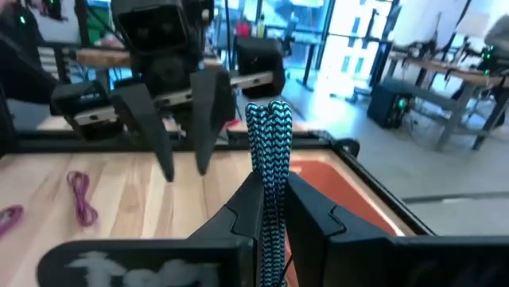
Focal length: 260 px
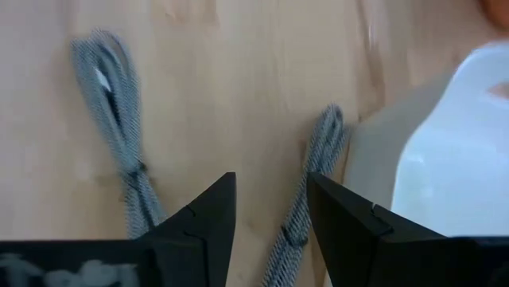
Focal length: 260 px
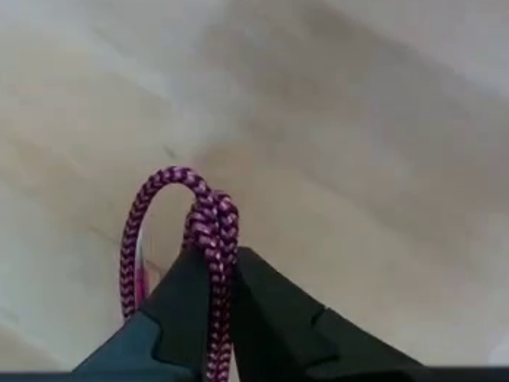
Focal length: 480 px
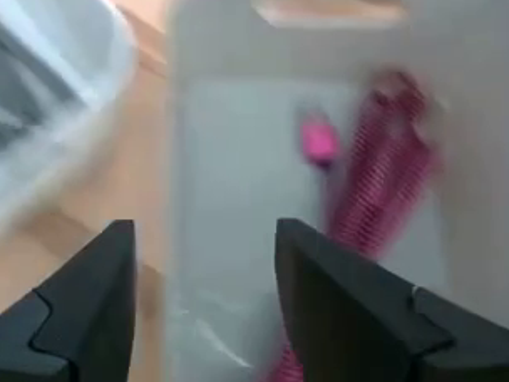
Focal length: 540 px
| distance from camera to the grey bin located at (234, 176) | 0.25 m. |
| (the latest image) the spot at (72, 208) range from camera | 0.24 m. |
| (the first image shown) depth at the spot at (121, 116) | 0.20 m. |
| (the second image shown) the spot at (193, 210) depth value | 0.07 m. |
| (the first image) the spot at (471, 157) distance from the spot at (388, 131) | 0.90 m. |
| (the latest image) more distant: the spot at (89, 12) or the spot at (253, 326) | The spot at (253, 326). |
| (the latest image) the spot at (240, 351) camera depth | 0.24 m. |
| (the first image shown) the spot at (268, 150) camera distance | 0.10 m. |
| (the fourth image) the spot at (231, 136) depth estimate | 0.26 m. |
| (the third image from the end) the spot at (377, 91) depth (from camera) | 0.17 m. |
